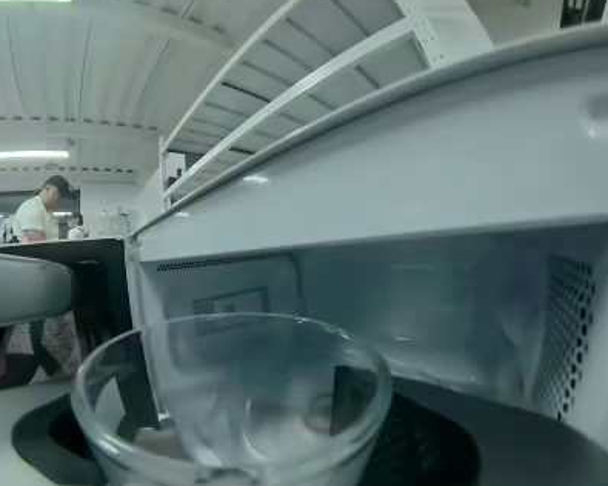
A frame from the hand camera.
If I'm looking through this camera, how far away is pixel <110, 99>?
A. 2.2 ft
B. 3.7 ft
C. 10.0 ft
D. 6.1 ft
Answer: D
Next: pixel <273, 177> or pixel <316, 63>, which is closer to the camera?
A. pixel <316, 63>
B. pixel <273, 177>
Answer: B
Pixel <105, 122> is how far from pixel <37, 183>?
A. 1.5 ft
B. 16.1 ft
C. 3.4 ft
D. 7.3 ft
Answer: D
Can you tell me whether pixel <148, 292> or pixel <37, 183> is closer to the camera?
A. pixel <37, 183>
B. pixel <148, 292>
Answer: B
Depth of pixel <171, 117> from the viewer?
A. 14.8 ft
B. 8.7 ft
C. 5.1 ft
Answer: B
How far apart are pixel <316, 63> and pixel <171, 117> in real space, point to point?
A. 34.8 ft
B. 17.0 ft
C. 4.0 ft
D. 8.3 ft
Answer: D
